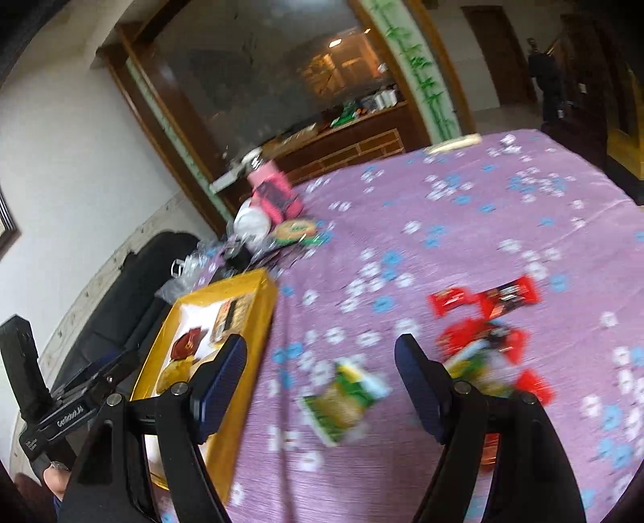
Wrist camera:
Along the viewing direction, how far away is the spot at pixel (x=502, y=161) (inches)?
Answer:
Close to 13.3 in.
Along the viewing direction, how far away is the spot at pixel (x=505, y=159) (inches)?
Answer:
Close to 13.3 in.
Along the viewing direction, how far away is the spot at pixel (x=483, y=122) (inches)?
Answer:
Close to 94.9 in.
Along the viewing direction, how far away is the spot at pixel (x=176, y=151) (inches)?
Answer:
Close to 53.7 in.
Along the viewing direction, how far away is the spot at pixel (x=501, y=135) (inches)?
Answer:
Close to 15.8 in.
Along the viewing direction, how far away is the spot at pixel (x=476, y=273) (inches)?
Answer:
Close to 8.9 in.
